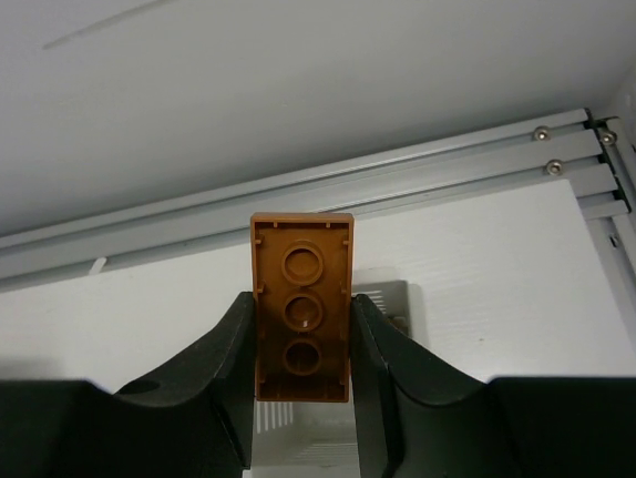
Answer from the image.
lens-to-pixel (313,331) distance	13.4 cm.
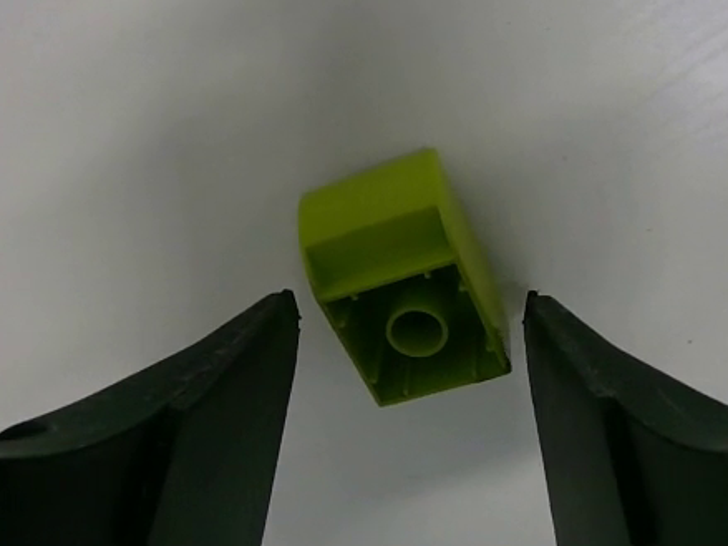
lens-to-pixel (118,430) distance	7.7 cm.
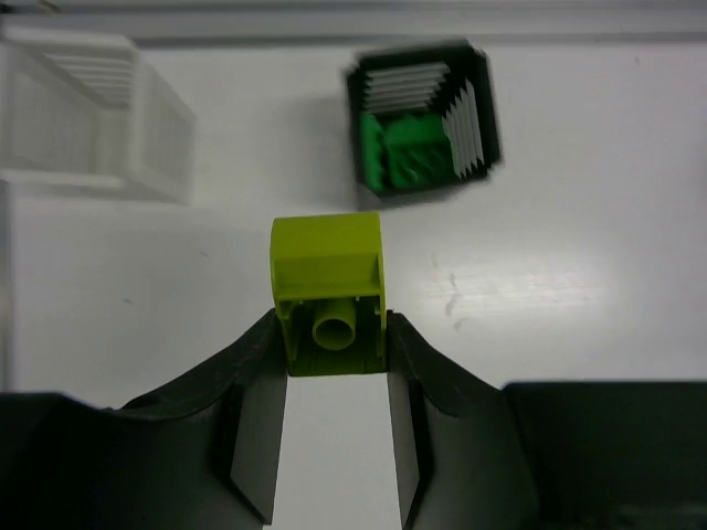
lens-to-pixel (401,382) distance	9.3 cm.
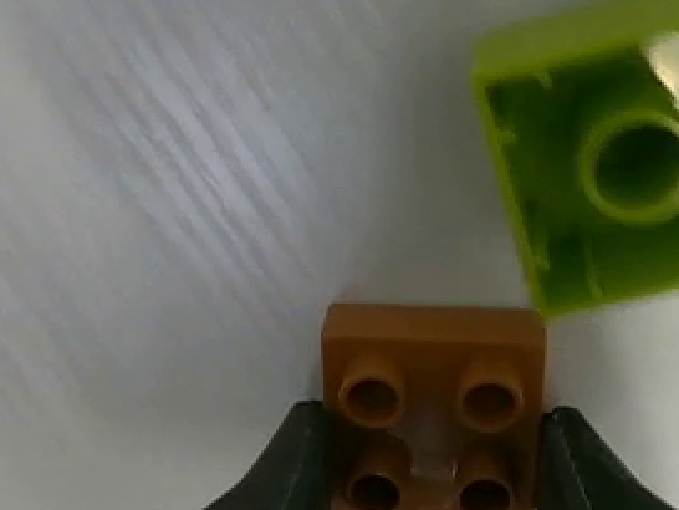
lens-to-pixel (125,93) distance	13.4 cm.
